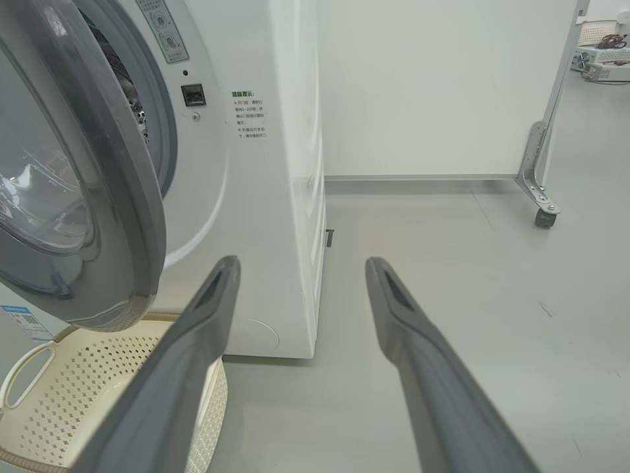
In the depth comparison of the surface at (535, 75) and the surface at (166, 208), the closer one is the surface at (166, 208).
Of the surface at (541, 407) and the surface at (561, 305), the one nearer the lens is the surface at (541, 407).
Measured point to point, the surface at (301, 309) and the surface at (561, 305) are 513 mm apart.
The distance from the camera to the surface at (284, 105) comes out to 313 mm.
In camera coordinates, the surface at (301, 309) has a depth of 465 mm.
